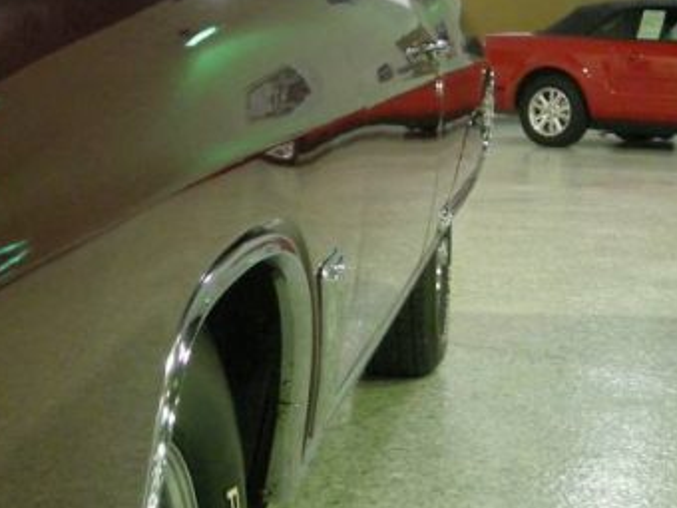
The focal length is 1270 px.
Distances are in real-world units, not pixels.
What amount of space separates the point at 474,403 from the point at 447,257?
0.39 metres

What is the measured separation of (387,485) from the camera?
2.47m

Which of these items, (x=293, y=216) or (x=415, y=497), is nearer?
(x=293, y=216)

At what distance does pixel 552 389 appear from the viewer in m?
3.11

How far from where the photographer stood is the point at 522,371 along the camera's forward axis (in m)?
3.27

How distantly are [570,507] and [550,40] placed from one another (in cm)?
752

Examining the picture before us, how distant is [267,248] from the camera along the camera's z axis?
47.3 inches

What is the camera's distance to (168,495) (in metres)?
1.12

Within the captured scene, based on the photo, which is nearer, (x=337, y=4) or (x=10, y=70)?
(x=10, y=70)

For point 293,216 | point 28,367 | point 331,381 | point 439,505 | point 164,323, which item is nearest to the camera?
point 28,367

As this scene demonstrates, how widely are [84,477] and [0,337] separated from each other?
135 mm

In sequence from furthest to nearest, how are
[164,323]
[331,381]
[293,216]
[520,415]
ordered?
1. [520,415]
2. [331,381]
3. [293,216]
4. [164,323]

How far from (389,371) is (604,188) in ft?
14.0

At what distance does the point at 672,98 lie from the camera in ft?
30.0

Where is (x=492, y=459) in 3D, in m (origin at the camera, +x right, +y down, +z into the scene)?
(0.31, 0.41, 2.62)

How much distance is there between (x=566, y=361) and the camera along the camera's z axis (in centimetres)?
337

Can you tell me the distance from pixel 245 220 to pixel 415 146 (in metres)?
1.02

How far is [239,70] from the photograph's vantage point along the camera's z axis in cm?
119

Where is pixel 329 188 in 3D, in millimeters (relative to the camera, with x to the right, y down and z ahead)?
(-11, -77, 1480)

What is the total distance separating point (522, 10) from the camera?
41.0ft

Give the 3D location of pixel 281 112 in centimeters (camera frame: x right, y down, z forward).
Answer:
(-6, -14, 128)

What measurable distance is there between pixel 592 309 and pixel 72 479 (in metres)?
3.31

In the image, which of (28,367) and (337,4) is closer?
(28,367)
